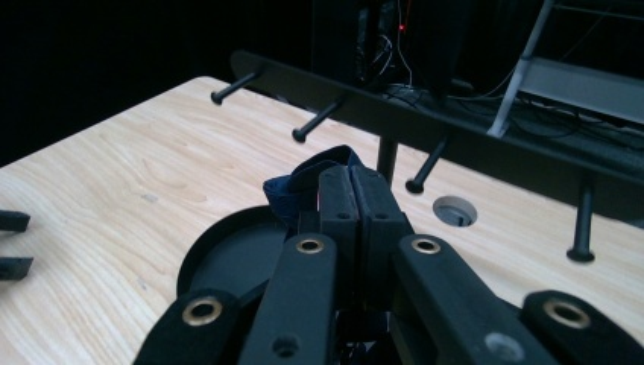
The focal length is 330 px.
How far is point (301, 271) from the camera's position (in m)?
0.064

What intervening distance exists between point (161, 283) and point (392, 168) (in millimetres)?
251

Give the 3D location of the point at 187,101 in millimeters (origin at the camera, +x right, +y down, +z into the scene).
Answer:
(-241, -146, 592)

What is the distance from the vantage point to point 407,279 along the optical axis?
0.067 metres

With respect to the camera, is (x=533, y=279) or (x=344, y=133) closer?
(x=533, y=279)

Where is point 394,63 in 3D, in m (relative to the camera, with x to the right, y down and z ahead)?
(0.412, -0.675, 1.868)

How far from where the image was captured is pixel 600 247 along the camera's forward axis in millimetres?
339

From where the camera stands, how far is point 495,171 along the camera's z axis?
168 millimetres

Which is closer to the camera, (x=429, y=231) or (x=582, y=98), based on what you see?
(x=429, y=231)

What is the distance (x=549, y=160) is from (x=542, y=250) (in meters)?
0.240

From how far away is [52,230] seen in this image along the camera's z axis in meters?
0.376

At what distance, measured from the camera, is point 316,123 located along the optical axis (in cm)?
18.4

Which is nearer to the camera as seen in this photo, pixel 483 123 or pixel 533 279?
pixel 533 279

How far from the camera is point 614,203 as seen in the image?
14.5cm

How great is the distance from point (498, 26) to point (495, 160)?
1.812m

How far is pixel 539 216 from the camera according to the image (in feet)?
1.221

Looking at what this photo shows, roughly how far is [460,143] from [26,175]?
0.552 m

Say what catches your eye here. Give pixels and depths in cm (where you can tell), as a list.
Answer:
- black peg rack [470, 149]: 16.9 cm
- dark blue strap [304, 183]
